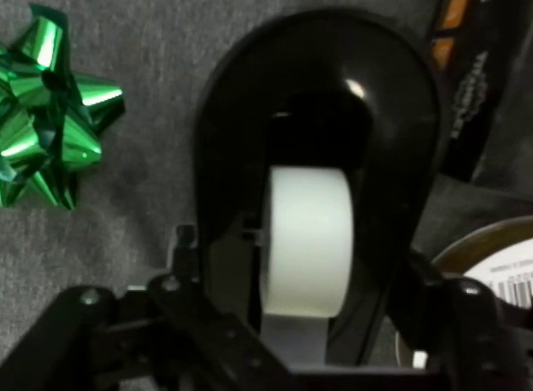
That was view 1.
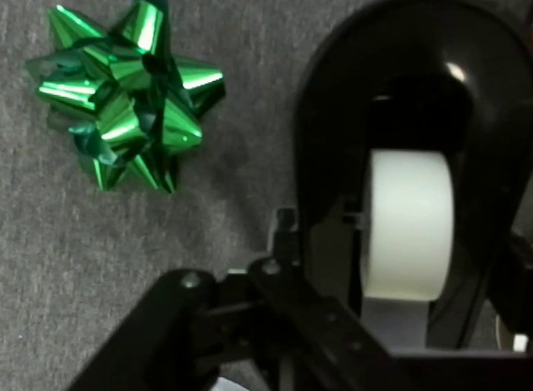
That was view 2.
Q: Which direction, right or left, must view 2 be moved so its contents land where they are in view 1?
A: left
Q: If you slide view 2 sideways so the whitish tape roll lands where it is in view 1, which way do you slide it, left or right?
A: left
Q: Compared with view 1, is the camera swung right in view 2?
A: no
